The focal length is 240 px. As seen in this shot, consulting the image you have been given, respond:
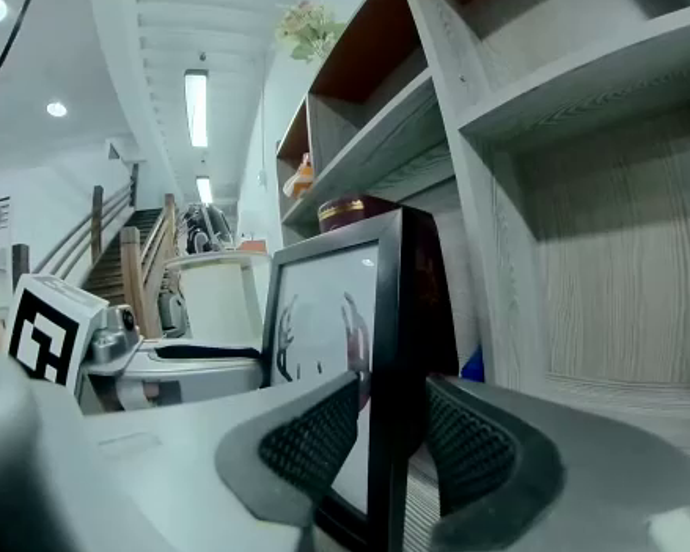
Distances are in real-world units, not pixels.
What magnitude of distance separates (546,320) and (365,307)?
0.767 ft

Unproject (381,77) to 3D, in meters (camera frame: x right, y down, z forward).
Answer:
(0.056, -0.401, 0.388)

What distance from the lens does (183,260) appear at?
969 millimetres

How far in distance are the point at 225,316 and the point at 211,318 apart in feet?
0.218

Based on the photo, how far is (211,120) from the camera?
2.471 metres

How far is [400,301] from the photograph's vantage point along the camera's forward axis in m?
0.111

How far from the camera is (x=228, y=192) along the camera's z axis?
13.534 feet

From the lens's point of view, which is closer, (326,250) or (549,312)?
(326,250)

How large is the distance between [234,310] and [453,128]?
1.194 m

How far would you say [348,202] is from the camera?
0.570ft

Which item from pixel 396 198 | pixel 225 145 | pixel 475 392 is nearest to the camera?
pixel 475 392

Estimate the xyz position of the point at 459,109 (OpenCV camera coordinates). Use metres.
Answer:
(0.090, -0.140, 0.155)

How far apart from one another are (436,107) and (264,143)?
69.67 inches

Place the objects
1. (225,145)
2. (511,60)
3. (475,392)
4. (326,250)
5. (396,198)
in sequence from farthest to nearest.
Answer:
(225,145)
(396,198)
(511,60)
(326,250)
(475,392)

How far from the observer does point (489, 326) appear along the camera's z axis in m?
0.160

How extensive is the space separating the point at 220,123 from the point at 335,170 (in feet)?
10.464

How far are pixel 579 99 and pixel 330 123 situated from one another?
0.452m

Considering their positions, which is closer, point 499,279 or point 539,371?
point 499,279

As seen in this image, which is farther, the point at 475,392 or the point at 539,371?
the point at 539,371

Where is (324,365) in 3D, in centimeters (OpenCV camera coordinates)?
(-1.3, 5.3, 13.9)

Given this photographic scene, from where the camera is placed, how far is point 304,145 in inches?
25.26

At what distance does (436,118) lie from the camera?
23.2 cm

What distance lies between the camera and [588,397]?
0.148 m
